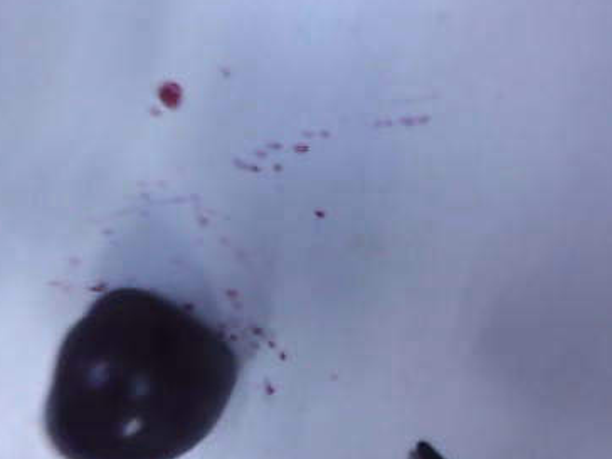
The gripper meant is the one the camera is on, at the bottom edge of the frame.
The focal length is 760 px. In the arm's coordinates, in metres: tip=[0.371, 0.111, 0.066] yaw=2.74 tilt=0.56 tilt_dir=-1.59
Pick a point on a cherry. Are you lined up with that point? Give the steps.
Cherry: pixel (138, 380)
Spot straight below the gripper: (175, 406)
Offset right in the picture ≈ -0.005 m
Offset up in the picture ≈ 0.004 m
Picture right, in the arm's axes = (cos(yaw), sin(yaw)) = (cos(2.74), sin(2.74)) = (-0.920, 0.391)
Picture up, in the arm's axes = (-sin(yaw), cos(yaw)) = (-0.391, -0.920)
Move = offset right · picture right + offset up · picture up = -0.005 · (-0.920, 0.391) + 0.004 · (-0.391, -0.920) = (0.003, -0.006) m
New position = tip + move = (0.371, 0.111) + (0.003, -0.006) = (0.374, 0.105) m
Distance to move = √(0.003² + (-0.006)²) = 0.007 m
Lined up (within 0.02 m)? 0.007 < 0.02, so yes
